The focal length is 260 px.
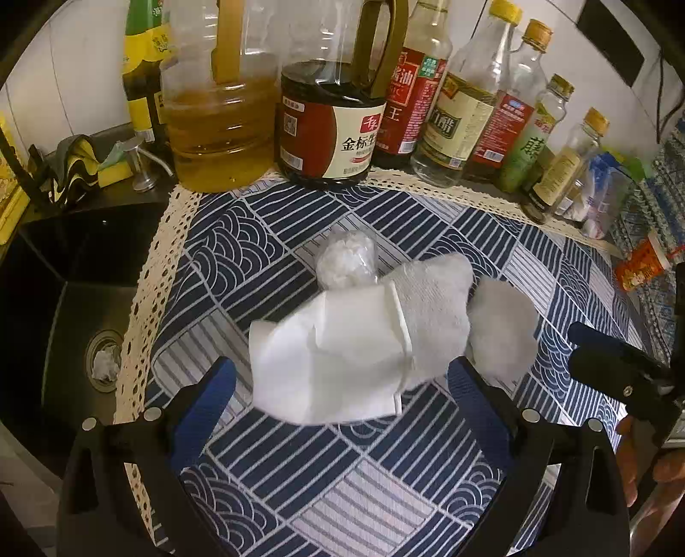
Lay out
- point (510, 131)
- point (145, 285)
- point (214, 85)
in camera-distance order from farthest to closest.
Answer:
1. point (510, 131)
2. point (145, 285)
3. point (214, 85)

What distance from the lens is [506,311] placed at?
16.7 centimetres

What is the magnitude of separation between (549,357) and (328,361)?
0.235 metres

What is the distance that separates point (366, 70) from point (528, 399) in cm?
31.6

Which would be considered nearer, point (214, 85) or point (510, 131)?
point (214, 85)

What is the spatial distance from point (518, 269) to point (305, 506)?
11.98 inches

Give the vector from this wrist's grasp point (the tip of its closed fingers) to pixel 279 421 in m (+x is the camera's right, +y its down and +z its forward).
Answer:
(-0.042, 0.054, 0.023)

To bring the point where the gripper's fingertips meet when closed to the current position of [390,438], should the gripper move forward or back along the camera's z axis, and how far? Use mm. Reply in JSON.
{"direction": "forward", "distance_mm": 28}

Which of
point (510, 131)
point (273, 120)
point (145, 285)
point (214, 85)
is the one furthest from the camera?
point (510, 131)

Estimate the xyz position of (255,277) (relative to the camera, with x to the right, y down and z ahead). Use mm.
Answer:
(-69, -7, 199)

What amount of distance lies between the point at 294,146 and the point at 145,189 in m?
0.184

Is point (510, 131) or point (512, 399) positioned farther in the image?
point (510, 131)

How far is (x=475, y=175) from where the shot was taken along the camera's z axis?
0.309 meters

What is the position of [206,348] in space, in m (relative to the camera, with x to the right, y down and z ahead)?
(-0.097, 0.044, 0.164)

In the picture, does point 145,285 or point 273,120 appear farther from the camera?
point 273,120

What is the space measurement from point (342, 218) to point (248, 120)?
0.428ft

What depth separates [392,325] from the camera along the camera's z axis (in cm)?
14.5

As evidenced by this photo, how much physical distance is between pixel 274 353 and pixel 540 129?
0.390 meters

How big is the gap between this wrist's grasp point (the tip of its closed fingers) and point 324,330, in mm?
17

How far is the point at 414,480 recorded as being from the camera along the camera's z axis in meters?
0.145

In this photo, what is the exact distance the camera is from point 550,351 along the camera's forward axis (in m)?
0.211

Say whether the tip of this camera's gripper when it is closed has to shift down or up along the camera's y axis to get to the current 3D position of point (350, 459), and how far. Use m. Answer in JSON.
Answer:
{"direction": "down", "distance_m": 0.080}

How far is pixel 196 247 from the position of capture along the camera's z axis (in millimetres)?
200

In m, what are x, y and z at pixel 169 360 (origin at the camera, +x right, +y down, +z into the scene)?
(-0.123, 0.052, 0.151)

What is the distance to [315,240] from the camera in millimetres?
226

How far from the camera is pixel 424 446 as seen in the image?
0.158m

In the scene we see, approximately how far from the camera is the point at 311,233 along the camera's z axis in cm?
22.8
